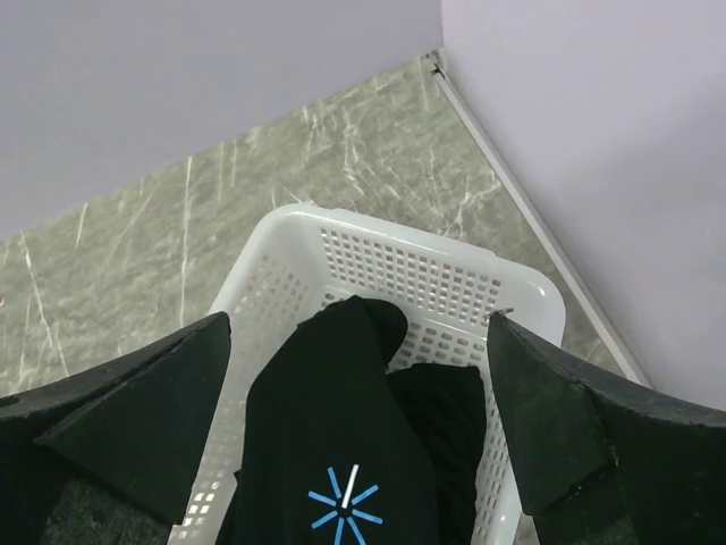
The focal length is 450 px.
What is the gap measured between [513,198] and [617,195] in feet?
0.436

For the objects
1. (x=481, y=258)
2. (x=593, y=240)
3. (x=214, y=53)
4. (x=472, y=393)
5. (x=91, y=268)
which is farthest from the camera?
(x=91, y=268)

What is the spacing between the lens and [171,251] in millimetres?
526

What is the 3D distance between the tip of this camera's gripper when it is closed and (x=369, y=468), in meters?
0.186

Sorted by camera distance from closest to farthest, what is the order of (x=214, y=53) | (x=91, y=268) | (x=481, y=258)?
(x=481, y=258)
(x=214, y=53)
(x=91, y=268)

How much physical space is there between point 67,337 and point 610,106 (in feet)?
1.933

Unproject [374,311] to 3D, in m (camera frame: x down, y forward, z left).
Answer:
(0.037, 0.403, -0.003)

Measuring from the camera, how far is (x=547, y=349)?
11.1cm

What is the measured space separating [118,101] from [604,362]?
56.6 centimetres

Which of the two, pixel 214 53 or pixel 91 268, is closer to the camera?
pixel 214 53

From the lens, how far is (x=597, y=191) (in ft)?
1.261

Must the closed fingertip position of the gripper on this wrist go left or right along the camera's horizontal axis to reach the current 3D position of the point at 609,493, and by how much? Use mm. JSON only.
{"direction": "right", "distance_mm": 44}

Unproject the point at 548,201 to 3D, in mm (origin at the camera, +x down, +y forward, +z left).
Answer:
(-72, 470, -187)

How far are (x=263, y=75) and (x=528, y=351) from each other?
20.10 inches

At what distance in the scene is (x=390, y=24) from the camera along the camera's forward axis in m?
0.527

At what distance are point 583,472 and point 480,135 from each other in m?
0.489

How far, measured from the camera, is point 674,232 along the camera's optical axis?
1.037 ft

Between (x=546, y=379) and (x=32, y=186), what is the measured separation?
2.091 feet

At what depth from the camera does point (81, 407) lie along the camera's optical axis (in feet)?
0.252

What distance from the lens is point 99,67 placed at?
0.448 meters

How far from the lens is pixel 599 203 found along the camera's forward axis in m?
0.390

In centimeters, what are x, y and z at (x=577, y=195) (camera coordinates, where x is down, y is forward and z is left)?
(-7.0, 41.7, -19.4)

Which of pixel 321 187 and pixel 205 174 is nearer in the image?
pixel 321 187

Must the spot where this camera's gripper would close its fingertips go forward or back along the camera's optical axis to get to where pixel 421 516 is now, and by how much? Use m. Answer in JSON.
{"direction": "forward", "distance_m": 0.123}

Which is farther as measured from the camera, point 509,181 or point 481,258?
point 509,181

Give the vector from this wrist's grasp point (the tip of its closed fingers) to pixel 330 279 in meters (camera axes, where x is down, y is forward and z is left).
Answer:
(-0.008, 0.311, 0.037)

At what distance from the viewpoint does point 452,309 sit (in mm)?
414
